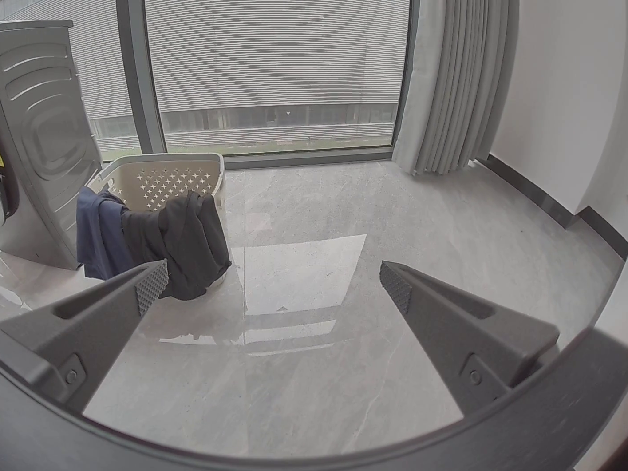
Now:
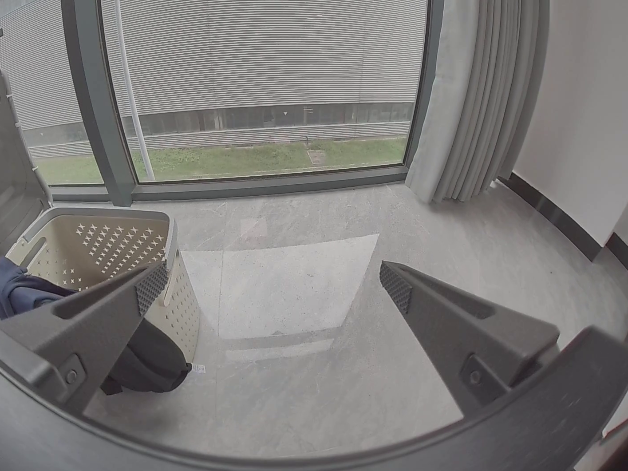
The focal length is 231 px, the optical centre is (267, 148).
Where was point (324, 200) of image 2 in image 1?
[324, 171]
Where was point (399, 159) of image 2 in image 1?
[387, 142]
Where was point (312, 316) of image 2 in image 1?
[316, 246]
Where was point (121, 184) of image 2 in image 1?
hidden
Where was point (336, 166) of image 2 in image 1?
[333, 145]
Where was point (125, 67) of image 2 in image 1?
[164, 60]
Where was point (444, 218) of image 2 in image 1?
[424, 185]
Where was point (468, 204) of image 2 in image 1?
[446, 177]
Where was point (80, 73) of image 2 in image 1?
[130, 63]
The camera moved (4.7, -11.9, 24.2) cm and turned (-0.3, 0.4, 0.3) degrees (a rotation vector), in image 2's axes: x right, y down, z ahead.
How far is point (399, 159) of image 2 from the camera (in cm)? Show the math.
Same point in image 1: (387, 142)
Lens distortion: too large to triangulate
Depth by eye ~ 118.2 cm
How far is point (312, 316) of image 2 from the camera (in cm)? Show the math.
Same point in image 1: (316, 246)
Lens distortion: too large to triangulate
Depth by eye ~ 54.7 cm
